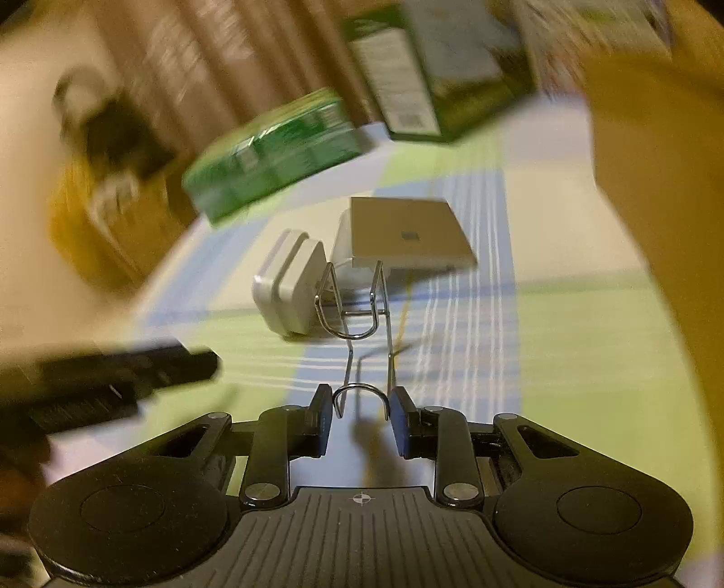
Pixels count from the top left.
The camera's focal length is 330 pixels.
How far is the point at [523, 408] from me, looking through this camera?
0.150 m
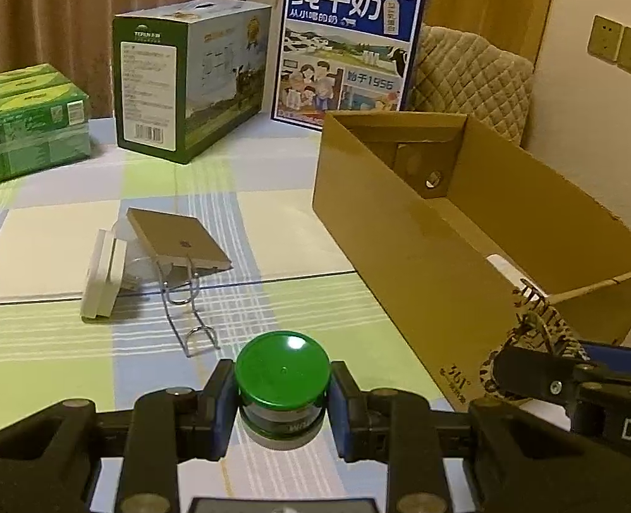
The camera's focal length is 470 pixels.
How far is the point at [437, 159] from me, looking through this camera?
0.607 m
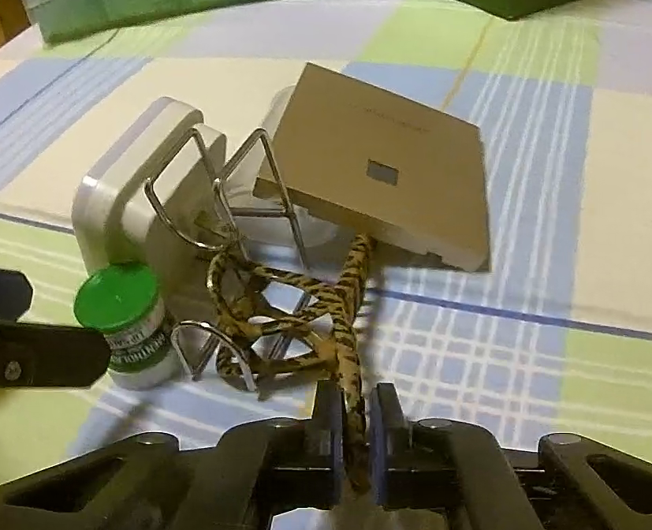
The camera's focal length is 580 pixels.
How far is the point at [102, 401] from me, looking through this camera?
0.190 m
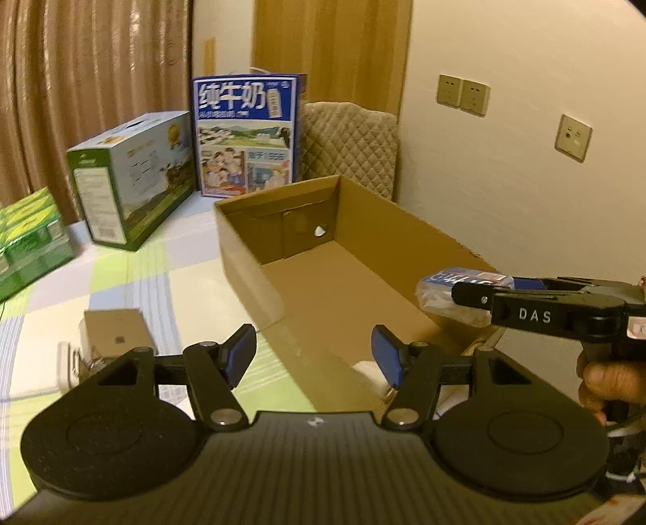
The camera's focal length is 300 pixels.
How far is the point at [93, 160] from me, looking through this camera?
0.378 m
